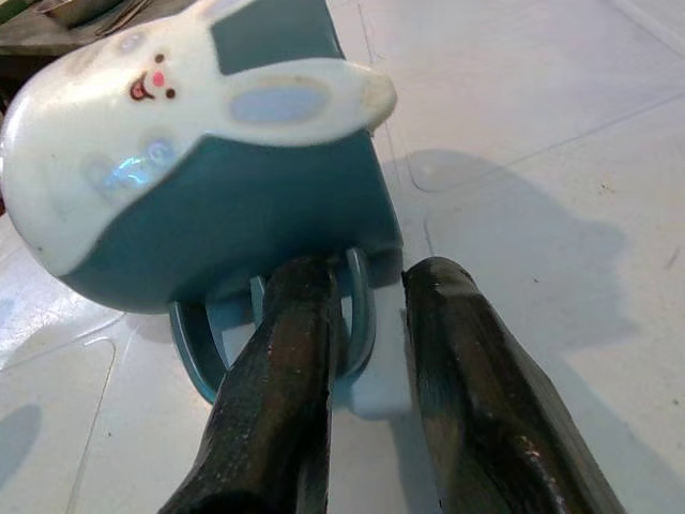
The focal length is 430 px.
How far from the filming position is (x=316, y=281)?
0.088 m

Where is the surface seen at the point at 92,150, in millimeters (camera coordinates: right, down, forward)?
(-52, -21, 90)

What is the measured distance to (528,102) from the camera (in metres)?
0.153

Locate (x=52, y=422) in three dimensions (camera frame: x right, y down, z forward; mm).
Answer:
(-93, 54, 139)

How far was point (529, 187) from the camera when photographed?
0.422ft

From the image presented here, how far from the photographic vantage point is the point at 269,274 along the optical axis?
0.105 meters

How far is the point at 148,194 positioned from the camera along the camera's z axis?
0.086m

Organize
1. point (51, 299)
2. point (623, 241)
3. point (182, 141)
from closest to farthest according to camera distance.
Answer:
point (182, 141)
point (623, 241)
point (51, 299)

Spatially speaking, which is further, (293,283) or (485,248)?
(485,248)

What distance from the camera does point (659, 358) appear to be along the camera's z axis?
8.9 centimetres

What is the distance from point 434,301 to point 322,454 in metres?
0.033

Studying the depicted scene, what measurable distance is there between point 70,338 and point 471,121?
0.169 meters

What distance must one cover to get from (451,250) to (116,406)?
0.364ft

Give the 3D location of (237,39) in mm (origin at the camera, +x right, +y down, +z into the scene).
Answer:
(-21, -43, 88)

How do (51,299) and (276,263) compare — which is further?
(51,299)

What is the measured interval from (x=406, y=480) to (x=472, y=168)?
0.097 m

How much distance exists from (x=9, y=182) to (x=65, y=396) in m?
0.085

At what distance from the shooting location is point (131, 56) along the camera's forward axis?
0.308 feet

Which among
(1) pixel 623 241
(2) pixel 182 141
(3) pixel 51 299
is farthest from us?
(3) pixel 51 299

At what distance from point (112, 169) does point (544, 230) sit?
0.106m

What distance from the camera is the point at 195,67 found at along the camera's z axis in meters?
0.088

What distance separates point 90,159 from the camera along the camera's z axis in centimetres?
8.9
